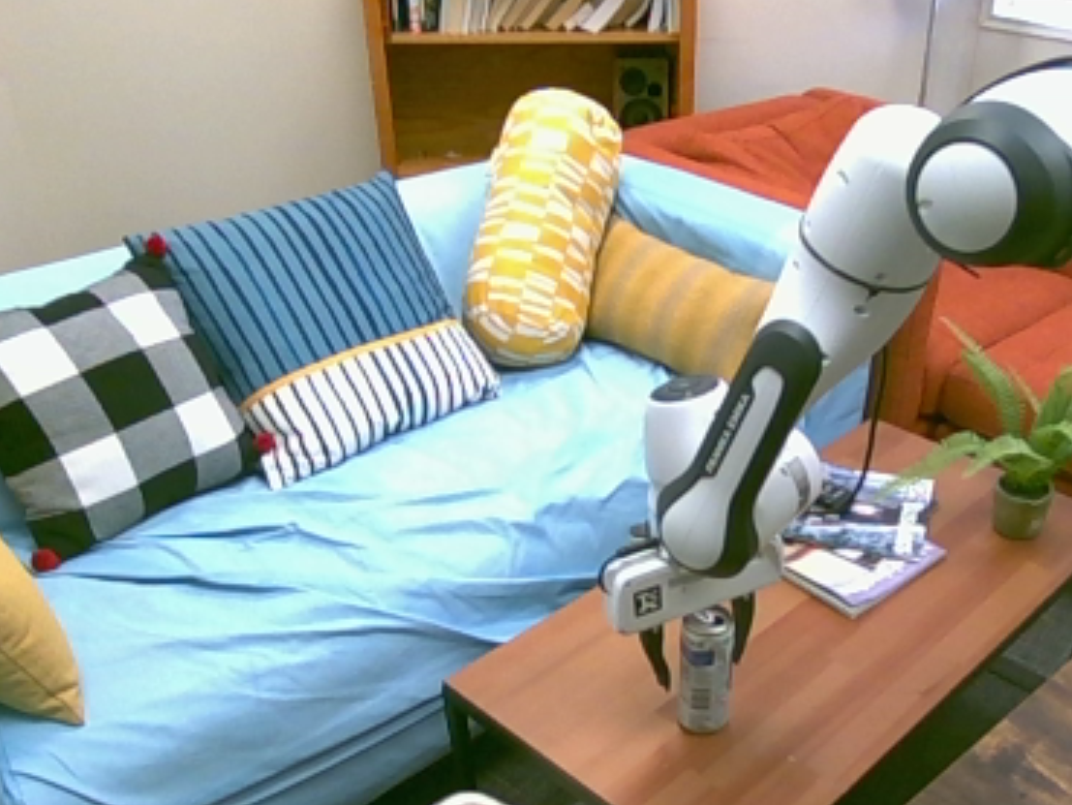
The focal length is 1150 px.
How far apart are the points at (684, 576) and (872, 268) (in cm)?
42.5
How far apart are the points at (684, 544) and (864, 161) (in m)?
0.349
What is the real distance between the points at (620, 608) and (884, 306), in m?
0.429
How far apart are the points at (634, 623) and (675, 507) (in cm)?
21.5
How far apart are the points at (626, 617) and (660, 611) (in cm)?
3.9
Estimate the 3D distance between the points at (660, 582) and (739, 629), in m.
0.132
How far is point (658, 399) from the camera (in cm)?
107.4
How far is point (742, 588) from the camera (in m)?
1.219
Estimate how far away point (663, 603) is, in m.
1.181
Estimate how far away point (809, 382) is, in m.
0.894
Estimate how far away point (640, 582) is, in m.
1.155
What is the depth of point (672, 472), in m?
1.090
